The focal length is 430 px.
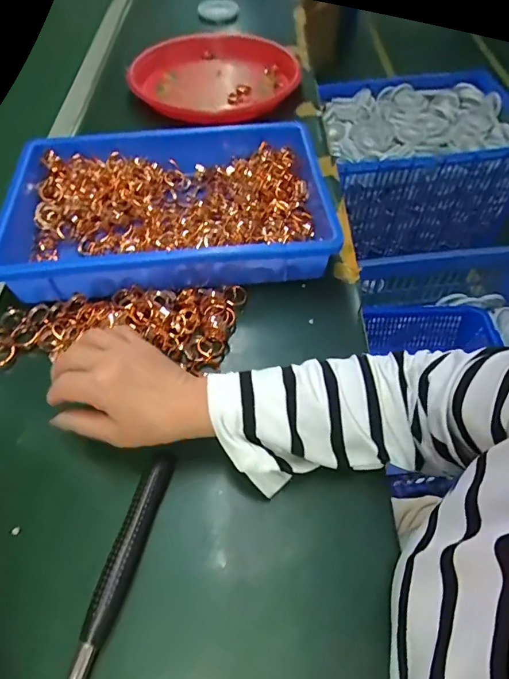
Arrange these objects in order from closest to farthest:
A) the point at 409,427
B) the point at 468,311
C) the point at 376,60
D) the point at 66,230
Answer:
the point at 409,427
the point at 66,230
the point at 468,311
the point at 376,60

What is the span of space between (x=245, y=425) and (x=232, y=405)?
1.9 cm

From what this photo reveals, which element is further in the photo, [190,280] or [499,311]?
[499,311]

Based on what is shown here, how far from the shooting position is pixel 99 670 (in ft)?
0.950

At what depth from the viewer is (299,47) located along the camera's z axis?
0.800 metres

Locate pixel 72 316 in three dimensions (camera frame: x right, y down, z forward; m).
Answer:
(-0.190, -0.024, 0.445)

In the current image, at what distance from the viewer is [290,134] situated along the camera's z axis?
1.804 ft

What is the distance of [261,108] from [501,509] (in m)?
0.583

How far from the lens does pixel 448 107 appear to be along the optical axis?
47.87 inches

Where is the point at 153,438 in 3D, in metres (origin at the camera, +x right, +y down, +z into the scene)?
(-0.077, 0.076, 0.328)

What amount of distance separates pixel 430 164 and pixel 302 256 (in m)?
1.005

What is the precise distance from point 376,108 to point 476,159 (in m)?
0.416

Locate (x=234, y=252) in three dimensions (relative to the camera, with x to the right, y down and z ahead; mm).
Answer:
(-20, -89, 434)

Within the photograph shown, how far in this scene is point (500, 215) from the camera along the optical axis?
1.598m

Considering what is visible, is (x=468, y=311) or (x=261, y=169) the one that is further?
(x=468, y=311)

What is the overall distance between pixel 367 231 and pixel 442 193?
28.4 cm

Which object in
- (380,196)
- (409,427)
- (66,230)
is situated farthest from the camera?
(380,196)

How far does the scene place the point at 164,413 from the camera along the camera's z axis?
0.326 meters

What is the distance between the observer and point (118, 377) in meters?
0.320

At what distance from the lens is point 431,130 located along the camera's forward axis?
128.4 centimetres

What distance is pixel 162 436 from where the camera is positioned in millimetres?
328

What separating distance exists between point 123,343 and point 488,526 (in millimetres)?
283

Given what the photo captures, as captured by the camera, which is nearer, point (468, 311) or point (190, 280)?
point (190, 280)
